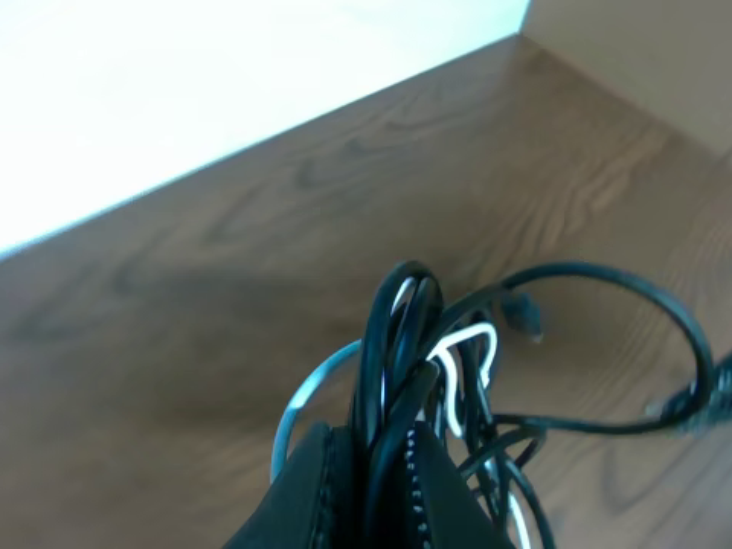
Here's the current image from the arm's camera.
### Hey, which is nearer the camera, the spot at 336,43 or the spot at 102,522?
spot at 102,522

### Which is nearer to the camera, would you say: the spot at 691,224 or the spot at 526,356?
spot at 526,356

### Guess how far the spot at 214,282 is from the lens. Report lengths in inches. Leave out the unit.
20.3

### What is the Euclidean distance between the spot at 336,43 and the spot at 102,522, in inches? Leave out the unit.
22.4

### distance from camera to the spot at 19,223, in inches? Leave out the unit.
19.6

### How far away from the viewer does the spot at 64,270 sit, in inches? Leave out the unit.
19.9

